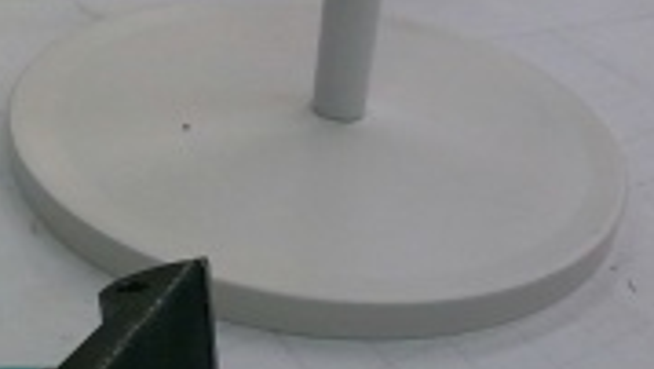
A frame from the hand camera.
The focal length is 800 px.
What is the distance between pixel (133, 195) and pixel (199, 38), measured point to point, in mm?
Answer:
113 mm
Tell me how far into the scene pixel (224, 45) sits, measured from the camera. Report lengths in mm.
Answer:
329 mm
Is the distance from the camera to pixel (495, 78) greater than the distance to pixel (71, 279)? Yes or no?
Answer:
yes
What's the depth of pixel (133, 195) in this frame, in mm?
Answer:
237 mm
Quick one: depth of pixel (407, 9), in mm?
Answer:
449 mm
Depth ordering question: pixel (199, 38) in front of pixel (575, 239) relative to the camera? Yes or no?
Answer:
no
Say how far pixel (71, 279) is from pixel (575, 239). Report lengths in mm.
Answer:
149 mm
